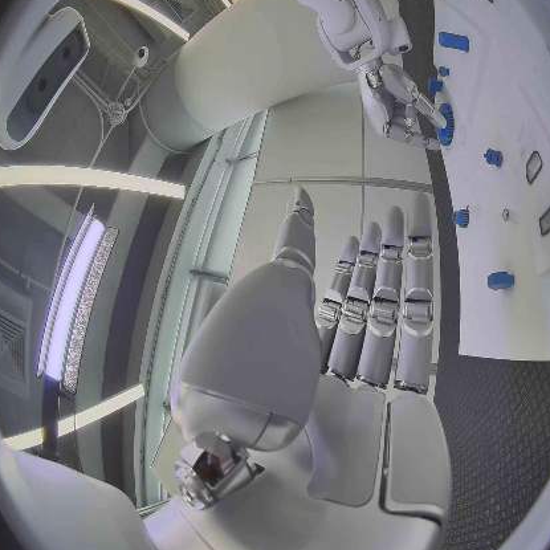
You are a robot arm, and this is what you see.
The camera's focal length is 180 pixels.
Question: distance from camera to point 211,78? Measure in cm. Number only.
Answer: 104.9

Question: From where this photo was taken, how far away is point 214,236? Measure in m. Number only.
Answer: 1.903

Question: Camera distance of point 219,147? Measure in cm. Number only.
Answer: 190.4

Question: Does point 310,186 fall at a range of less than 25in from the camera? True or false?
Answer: False

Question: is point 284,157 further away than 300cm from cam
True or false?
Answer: False

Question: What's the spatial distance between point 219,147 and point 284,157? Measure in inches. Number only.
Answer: 43.6

